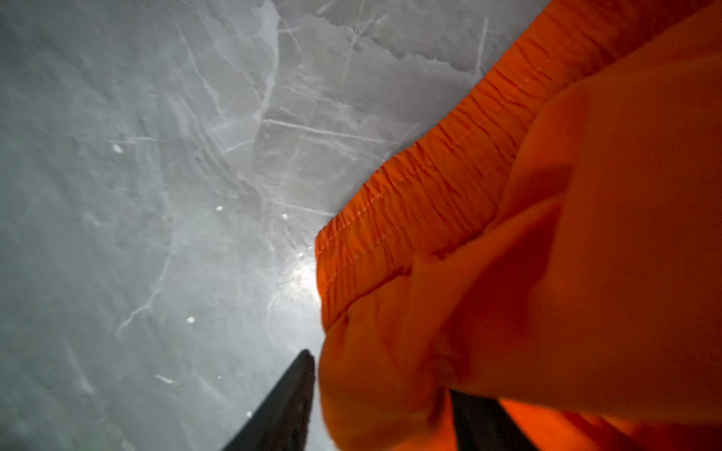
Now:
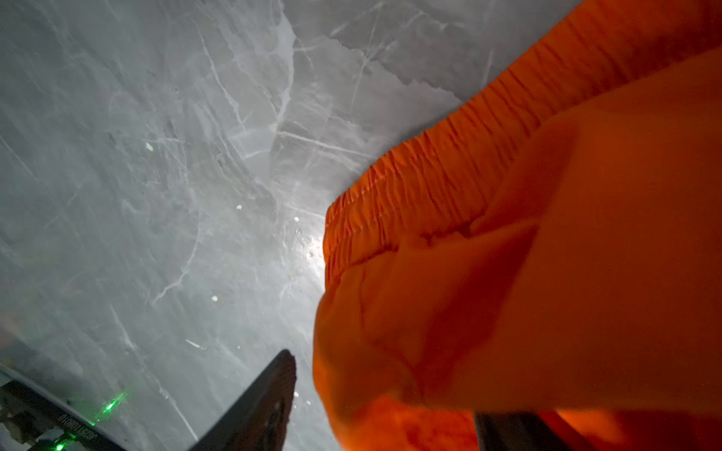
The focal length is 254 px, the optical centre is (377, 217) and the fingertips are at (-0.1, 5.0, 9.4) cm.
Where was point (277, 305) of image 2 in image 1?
[264, 321]
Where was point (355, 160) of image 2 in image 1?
[347, 144]
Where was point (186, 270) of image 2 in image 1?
[157, 288]
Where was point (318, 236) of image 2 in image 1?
[310, 238]
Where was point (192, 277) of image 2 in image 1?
[164, 297]
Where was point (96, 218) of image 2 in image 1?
[53, 236]
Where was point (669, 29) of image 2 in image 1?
out of view
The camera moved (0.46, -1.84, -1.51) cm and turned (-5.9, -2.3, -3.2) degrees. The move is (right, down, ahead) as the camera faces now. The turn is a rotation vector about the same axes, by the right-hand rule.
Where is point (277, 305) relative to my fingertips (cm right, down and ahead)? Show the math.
Match in image 1: (264, 321)
Lens distortion: small
Corrected for the turn = (264, 321) rotated by (5.9, 2.3, 3.2) degrees = (275, 284)
Parallax in y = 284 − 305 = -21 px
Pixels from centre = 284 − 217 = 67 px
Depth = (focal length × move down − pixels from centre × move ahead) ÷ parallax = (254 × (-1.84) − 67 × (-1.51)) ÷ (-21) = (-467.36 − (-101.17)) ÷ (-21) = -366.19 ÷ (-21) = 17.4 cm
Right of the camera ≈ -6.9 cm
Down from the camera ≈ 5.7 cm
From the fingertips = (right, down, depth) − fingertips = (-6.9, 5.7, 17.4) − (-0.1, 5.0, 9.4) = (-6.8, 0.7, 8.0) cm
Between the fingers? no
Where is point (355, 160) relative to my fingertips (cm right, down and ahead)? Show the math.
Match in image 1: (347, 144)
Lens distortion: small
Corrected for the turn = (347, 144) rotated by (5.9, 2.3, 3.2) degrees = (361, 114)
Parallax in y = 114 − 160 = -46 px
Pixels from centre = 114 − 217 = -103 px
Depth = (focal length × move down − pixels from centre × move ahead) ÷ parallax = (254 × (-1.84) − (-103) × (-1.51)) ÷ (-46) = (-467.36 − 155.53) ÷ (-46) = -622.89 ÷ (-46) = 13.5 cm
Right of the camera = (x − centre x) × depth ÷ focal length = (355 − 377) × 13.5 ÷ 254 = -1.2 cm
Down from the camera = (y − centre y) × depth ÷ focal length = (160 − 217) × 13.5 ÷ 254 = -3.0 cm
From the fingertips = (right, down, depth) − fingertips = (-1.2, -3.0, 13.5) − (-0.1, 5.0, 9.4) = (-1.1, -8.0, 4.1) cm
Between the fingers? no
